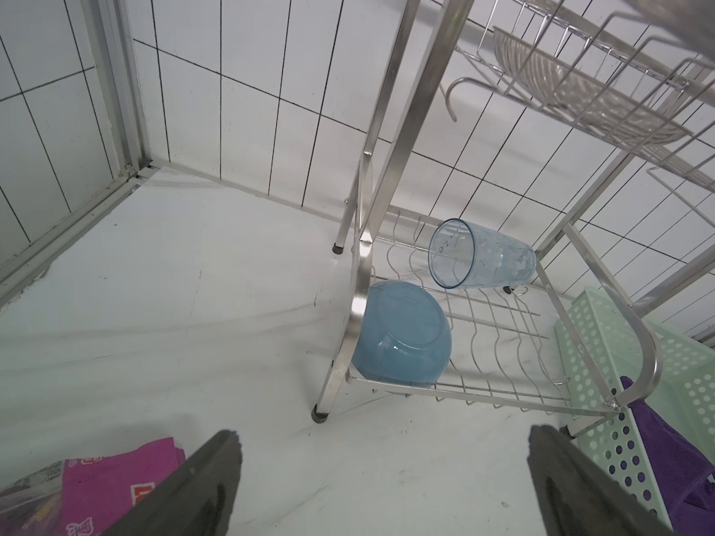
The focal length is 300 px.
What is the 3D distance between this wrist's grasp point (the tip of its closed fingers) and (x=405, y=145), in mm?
178

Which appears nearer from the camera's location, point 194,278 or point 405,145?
point 405,145

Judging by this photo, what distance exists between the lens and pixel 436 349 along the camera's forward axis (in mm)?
288

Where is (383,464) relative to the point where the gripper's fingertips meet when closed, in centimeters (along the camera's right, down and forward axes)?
(2.1, 12.2, 18.6)

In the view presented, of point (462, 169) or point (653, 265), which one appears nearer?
point (462, 169)

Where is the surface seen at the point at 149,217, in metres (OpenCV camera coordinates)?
(-0.269, -0.062, 0.402)

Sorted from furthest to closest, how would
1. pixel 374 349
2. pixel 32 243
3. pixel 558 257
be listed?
pixel 558 257 > pixel 32 243 > pixel 374 349

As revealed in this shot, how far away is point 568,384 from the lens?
0.419m

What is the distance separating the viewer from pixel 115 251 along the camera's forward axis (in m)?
0.353

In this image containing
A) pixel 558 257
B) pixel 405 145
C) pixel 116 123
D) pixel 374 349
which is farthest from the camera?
pixel 558 257

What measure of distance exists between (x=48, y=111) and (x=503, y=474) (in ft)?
2.018

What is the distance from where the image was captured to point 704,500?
1.045ft

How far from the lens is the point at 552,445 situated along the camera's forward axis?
80 mm

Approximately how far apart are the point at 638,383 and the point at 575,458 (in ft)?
1.102

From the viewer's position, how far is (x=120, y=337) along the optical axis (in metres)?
0.292

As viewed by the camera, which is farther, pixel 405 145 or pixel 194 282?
pixel 194 282

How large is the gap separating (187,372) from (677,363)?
71.2 centimetres

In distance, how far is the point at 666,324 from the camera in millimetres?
659

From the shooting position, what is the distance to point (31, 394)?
0.245m

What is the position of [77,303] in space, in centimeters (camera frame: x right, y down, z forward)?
(-27.0, 3.2, 30.3)

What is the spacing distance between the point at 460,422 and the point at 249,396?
227 millimetres

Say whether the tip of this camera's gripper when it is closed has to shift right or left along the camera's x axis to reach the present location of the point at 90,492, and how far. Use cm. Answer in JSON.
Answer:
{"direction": "left", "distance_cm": 16.6}

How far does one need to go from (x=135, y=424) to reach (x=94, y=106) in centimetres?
37.6

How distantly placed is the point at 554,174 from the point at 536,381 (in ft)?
0.992

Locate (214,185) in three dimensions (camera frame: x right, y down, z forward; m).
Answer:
(-0.218, -0.119, 0.472)

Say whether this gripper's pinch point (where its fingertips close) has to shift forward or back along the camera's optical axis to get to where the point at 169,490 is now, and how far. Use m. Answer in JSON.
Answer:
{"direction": "back", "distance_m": 0.026}

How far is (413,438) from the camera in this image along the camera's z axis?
1.000 ft
